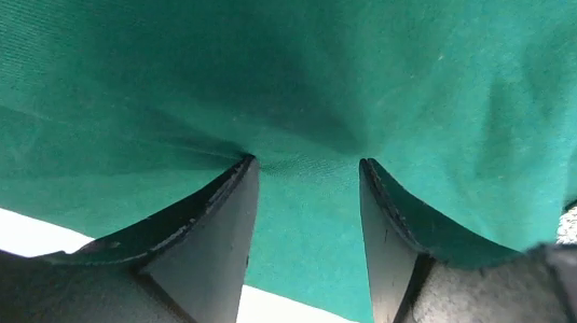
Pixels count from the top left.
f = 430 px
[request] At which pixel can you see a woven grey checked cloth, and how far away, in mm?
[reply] There isn't a woven grey checked cloth in this view.
